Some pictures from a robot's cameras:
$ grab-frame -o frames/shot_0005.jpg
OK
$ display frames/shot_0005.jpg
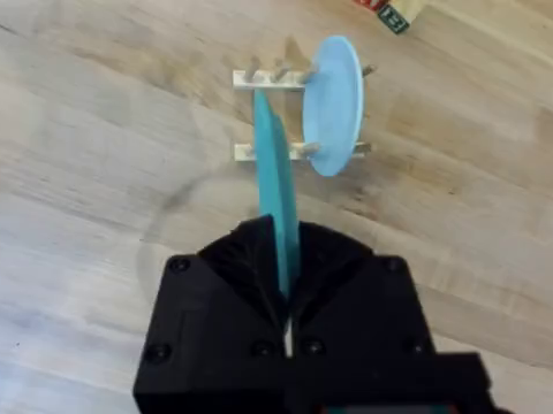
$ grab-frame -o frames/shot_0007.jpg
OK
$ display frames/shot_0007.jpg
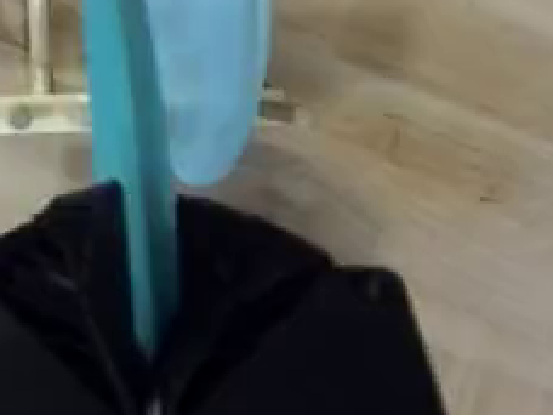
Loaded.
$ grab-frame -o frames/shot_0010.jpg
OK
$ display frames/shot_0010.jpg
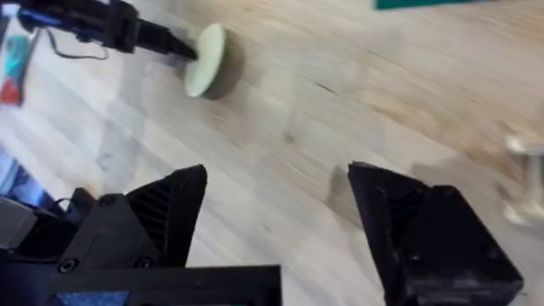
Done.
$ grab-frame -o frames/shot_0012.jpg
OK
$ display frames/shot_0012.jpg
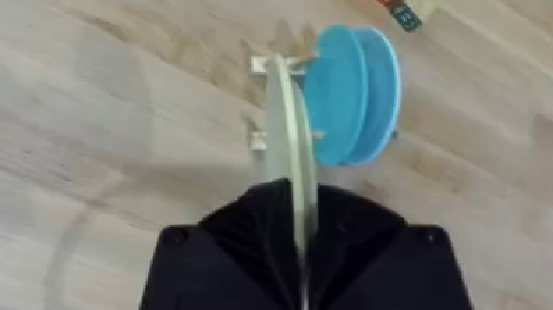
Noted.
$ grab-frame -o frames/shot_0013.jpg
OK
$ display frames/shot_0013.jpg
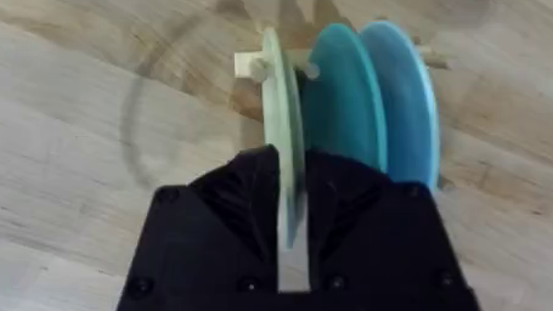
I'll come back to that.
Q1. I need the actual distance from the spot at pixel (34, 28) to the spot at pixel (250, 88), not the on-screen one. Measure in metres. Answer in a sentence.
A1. Going straight from the spot at pixel (34, 28) to the spot at pixel (250, 88) covers 0.136 m.

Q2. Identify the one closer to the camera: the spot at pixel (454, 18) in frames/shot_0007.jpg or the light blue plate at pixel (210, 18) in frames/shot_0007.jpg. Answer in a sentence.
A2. Checking the spot at pixel (454, 18) in frames/shot_0007.jpg against the light blue plate at pixel (210, 18) in frames/shot_0007.jpg, the one with less depth is the light blue plate at pixel (210, 18) in frames/shot_0007.jpg.

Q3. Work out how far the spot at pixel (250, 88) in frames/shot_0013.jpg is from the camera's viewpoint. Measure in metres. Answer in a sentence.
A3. The distance from the camera to the spot at pixel (250, 88) in frames/shot_0013.jpg is 0.290 m.

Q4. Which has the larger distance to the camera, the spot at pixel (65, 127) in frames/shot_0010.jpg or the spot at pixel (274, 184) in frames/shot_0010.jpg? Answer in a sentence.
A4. Looking at the spot at pixel (65, 127) in frames/shot_0010.jpg and the spot at pixel (274, 184) in frames/shot_0010.jpg, the one further back is the spot at pixel (65, 127) in frames/shot_0010.jpg.

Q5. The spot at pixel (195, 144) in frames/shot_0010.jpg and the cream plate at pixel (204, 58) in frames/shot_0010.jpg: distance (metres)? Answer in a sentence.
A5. The vector from the spot at pixel (195, 144) in frames/shot_0010.jpg to the cream plate at pixel (204, 58) in frames/shot_0010.jpg has a length of 0.137 m.

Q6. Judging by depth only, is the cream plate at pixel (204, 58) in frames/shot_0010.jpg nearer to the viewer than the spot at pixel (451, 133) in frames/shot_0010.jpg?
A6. no

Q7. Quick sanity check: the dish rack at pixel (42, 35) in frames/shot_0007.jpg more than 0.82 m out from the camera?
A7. no

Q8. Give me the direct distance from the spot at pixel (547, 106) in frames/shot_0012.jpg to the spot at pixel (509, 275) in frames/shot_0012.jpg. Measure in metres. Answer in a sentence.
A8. Measured point to point, the spot at pixel (547, 106) in frames/shot_0012.jpg and the spot at pixel (509, 275) in frames/shot_0012.jpg are 0.196 m apart.

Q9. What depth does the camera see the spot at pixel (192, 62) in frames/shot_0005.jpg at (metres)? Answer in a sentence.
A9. From the lens, the spot at pixel (192, 62) in frames/shot_0005.jpg is about 0.394 m away.

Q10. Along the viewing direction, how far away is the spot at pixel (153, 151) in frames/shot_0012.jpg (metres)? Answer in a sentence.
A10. From where the picture was taken, the spot at pixel (153, 151) in frames/shot_0012.jpg is about 0.438 m away.

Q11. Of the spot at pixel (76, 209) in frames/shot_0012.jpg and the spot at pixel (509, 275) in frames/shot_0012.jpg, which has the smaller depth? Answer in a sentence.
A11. For the spot at pixel (76, 209) in frames/shot_0012.jpg versus the spot at pixel (509, 275) in frames/shot_0012.jpg, closer to the camera is the spot at pixel (76, 209) in frames/shot_0012.jpg.

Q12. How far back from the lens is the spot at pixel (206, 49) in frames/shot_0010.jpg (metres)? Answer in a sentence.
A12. The estimated depth of the spot at pixel (206, 49) in frames/shot_0010.jpg from the camera is 0.486 m.

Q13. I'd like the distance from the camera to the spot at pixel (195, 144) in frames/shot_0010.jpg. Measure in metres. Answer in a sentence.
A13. In camera coordinates, the spot at pixel (195, 144) in frames/shot_0010.jpg has a depth of 0.504 m.

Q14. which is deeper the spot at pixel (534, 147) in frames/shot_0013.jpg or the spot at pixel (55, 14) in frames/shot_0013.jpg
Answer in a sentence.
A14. Of the spot at pixel (534, 147) in frames/shot_0013.jpg and the spot at pixel (55, 14) in frames/shot_0013.jpg, the camera is farther from the spot at pixel (534, 147) in frames/shot_0013.jpg.

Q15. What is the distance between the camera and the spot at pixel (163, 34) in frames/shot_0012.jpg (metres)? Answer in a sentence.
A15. The scene depth at the spot at pixel (163, 34) in frames/shot_0012.jpg is 0.445 m.

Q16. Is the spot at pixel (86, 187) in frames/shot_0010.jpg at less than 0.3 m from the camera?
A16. no

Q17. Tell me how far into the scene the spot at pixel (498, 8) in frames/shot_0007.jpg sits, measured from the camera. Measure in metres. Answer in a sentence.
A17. The spot at pixel (498, 8) in frames/shot_0007.jpg has a depth from the camera of 0.420 m.

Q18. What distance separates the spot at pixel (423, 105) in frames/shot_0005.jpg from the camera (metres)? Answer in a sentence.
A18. The spot at pixel (423, 105) in frames/shot_0005.jpg lies at roughly 0.434 m from the camera.

